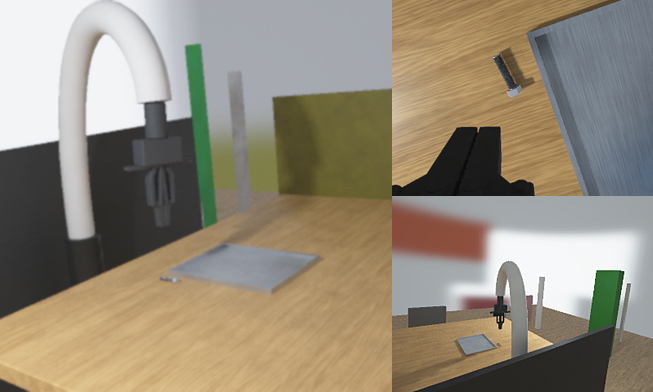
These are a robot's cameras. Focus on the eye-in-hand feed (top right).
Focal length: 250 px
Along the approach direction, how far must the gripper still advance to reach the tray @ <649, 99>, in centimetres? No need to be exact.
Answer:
Approximately 11 centimetres
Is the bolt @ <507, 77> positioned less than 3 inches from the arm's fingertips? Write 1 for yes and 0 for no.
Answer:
0
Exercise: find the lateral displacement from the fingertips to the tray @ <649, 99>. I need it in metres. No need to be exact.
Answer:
0.14 metres right
